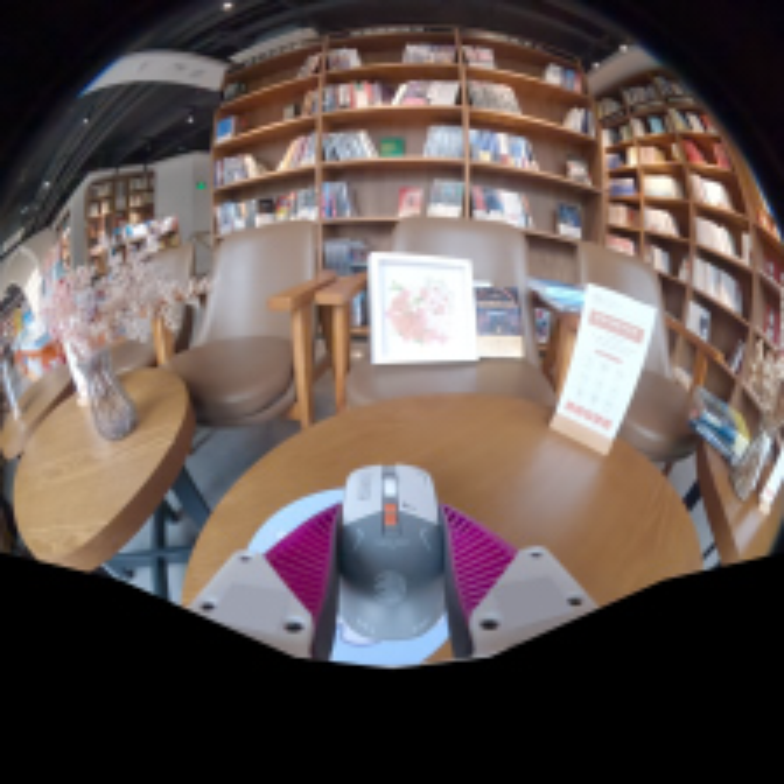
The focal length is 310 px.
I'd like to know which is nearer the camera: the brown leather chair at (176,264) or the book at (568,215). The brown leather chair
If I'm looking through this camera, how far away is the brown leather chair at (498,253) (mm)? 852 mm
